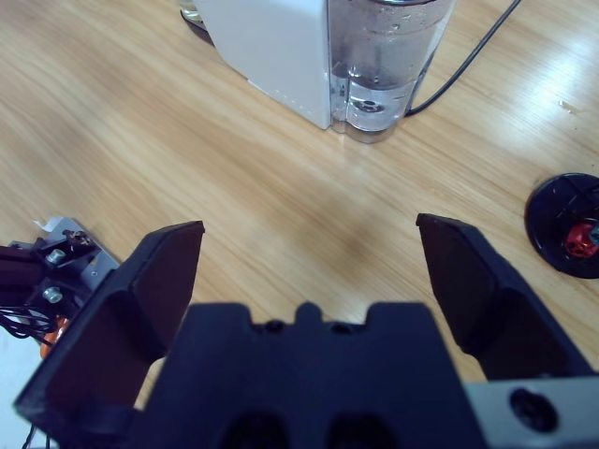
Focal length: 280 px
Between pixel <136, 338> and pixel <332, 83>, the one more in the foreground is pixel <136, 338>.
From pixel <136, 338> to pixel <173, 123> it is 34.8 centimetres.
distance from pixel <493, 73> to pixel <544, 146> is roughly 10.6 centimetres
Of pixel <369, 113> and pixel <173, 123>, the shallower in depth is pixel <369, 113>.
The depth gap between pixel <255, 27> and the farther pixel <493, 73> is 7.5 centimetres.
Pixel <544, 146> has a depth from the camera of 30.4 centimetres.
